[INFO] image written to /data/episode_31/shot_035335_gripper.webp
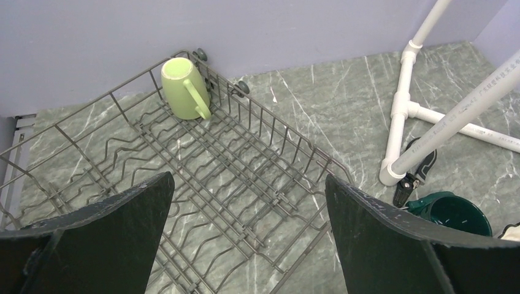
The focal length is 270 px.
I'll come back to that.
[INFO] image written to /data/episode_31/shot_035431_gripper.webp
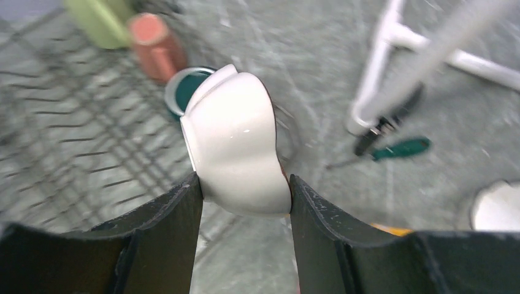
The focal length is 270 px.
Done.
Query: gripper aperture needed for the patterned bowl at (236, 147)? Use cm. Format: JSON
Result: {"answer_cm": 4.3}
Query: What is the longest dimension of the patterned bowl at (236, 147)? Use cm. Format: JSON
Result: {"answer_cm": 7.4}
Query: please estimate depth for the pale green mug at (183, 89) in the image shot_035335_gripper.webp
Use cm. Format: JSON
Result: {"answer_cm": 48.0}
